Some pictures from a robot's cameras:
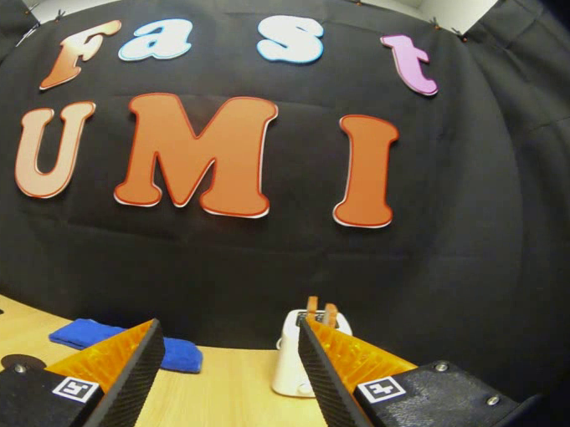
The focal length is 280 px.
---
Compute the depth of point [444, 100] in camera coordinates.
71 cm

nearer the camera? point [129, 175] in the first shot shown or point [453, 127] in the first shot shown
point [129, 175] in the first shot shown

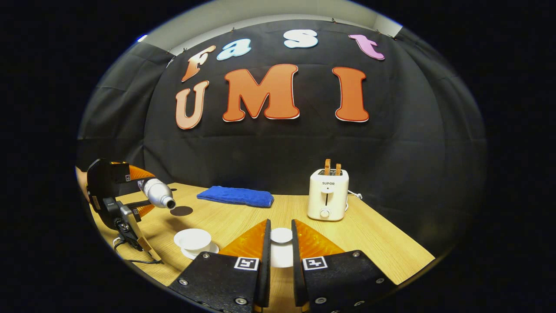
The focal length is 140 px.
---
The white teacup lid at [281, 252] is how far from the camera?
9 cm

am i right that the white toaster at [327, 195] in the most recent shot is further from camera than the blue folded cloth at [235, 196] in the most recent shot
no

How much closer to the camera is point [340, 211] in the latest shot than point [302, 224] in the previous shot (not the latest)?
25 cm

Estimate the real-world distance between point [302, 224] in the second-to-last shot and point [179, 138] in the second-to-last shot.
37 cm

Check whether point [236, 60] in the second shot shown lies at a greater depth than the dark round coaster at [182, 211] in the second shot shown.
yes

